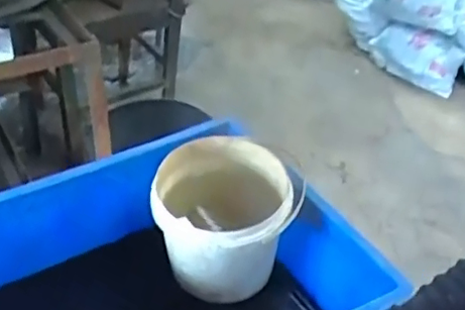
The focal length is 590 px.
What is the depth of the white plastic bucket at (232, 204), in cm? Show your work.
Edges: (227, 136), (227, 304)
Real span: about 20.4 cm
Span in the image = 304 - 136 = 168 px
Depth = focal length * real span / span in the image = 590 * 20.4 / 168 = 71.6 cm
